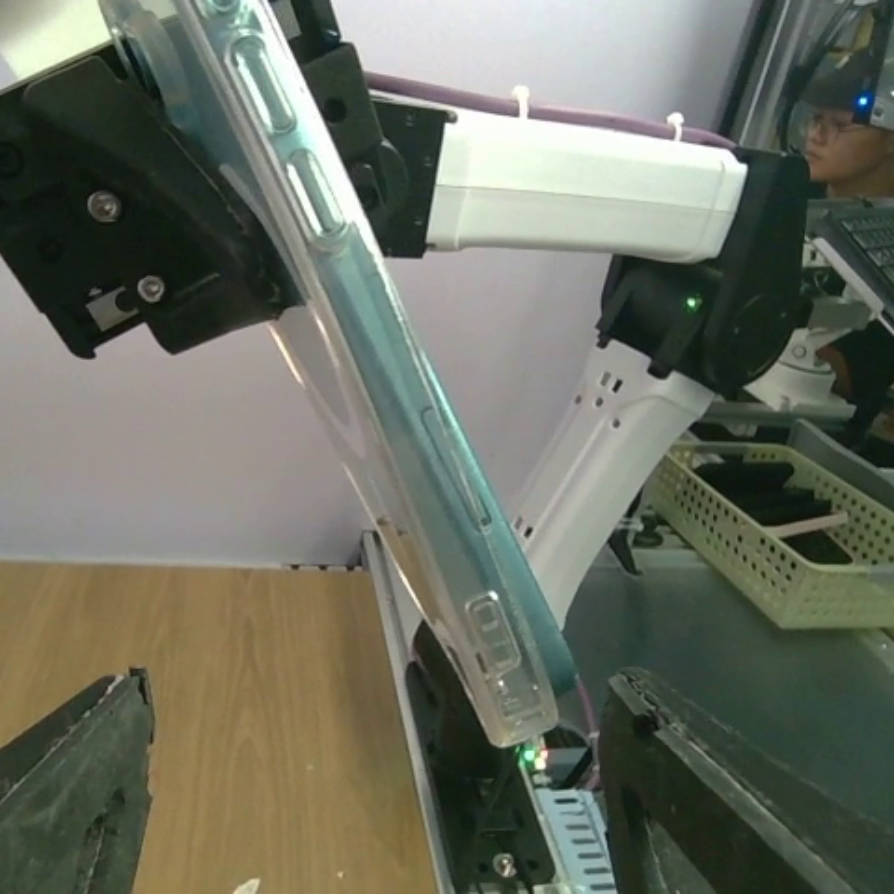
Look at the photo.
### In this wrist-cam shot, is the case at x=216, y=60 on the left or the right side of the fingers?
I'd say left.

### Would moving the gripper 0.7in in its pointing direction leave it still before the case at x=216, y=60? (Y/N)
Y.

